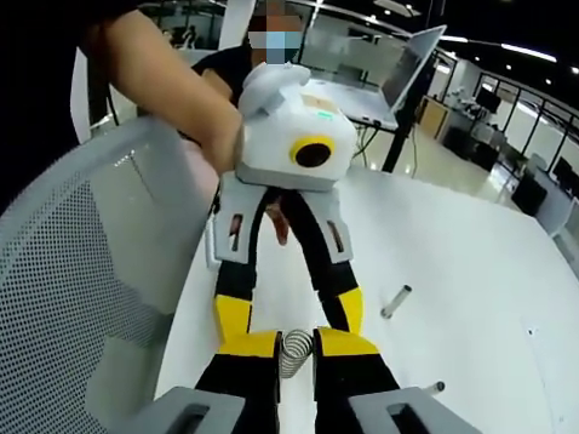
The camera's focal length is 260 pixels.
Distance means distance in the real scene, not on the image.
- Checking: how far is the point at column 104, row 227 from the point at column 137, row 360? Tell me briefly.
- ~13.7 cm
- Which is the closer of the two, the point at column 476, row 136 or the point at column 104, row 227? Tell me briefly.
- The point at column 104, row 227, I think.
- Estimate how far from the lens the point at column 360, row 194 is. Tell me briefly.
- I'd estimate 52.1 cm.
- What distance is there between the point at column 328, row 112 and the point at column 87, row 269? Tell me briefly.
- Around 23.0 cm, point to point.
